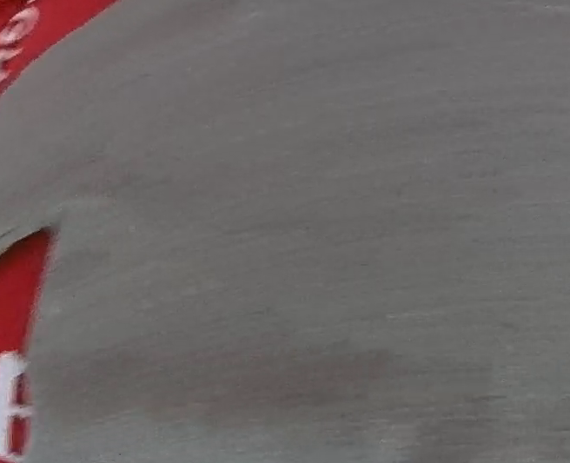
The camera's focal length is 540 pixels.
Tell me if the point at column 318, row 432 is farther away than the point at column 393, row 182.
No.
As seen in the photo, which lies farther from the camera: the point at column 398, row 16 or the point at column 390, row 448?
point at column 398, row 16
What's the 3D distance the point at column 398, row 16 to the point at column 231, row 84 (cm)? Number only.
9.2
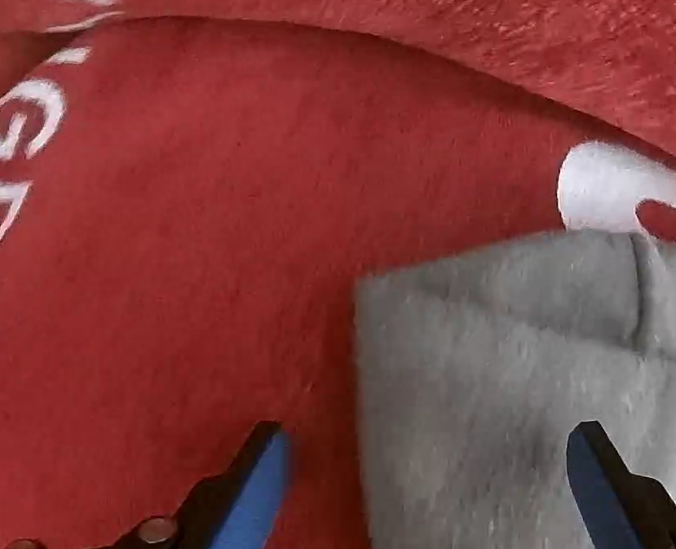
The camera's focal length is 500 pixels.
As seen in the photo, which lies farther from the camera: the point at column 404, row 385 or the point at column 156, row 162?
point at column 156, row 162
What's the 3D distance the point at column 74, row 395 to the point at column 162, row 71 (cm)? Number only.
10.3
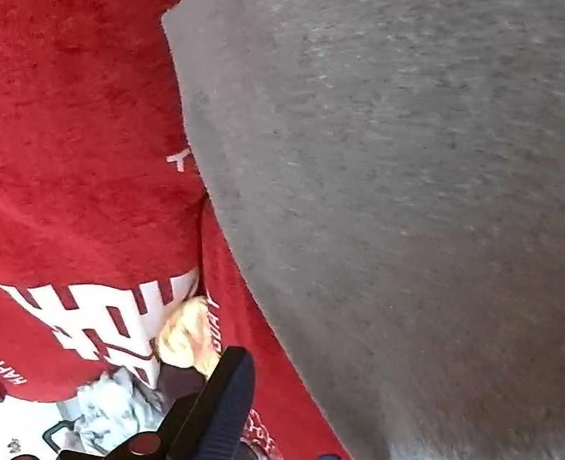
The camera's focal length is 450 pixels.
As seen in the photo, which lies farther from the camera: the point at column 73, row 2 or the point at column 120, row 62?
point at column 120, row 62
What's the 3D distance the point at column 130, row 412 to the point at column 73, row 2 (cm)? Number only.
72.9
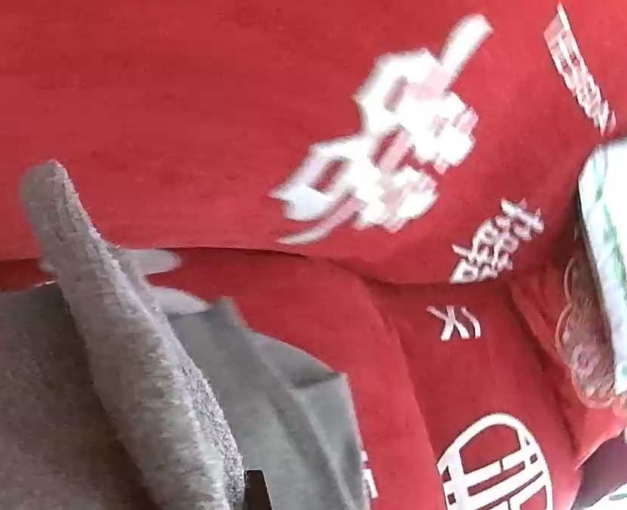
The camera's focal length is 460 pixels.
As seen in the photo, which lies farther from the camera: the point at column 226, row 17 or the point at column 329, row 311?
point at column 329, row 311
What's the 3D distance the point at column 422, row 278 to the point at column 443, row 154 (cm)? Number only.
22.3
